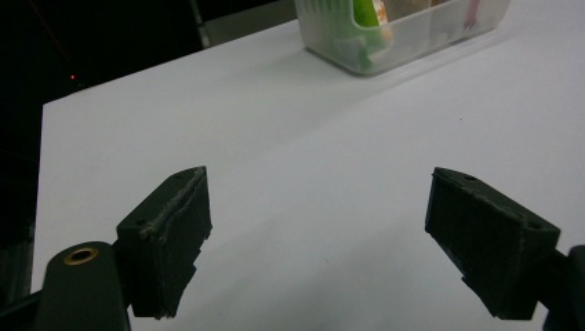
How far back from the lens is the bin at (414, 35), in centimetres? A rough figure will do.
29 cm

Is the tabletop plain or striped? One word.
Plain

For this image, is point (417, 36) less than 18 cm away from the camera? Answer yes or no.
no

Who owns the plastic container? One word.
Unknown

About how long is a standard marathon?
About 42.2 kilometres

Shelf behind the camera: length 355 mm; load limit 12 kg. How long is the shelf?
355 mm

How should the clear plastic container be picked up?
Grip it gently by a side wall and keep it level so its contents don't spill.

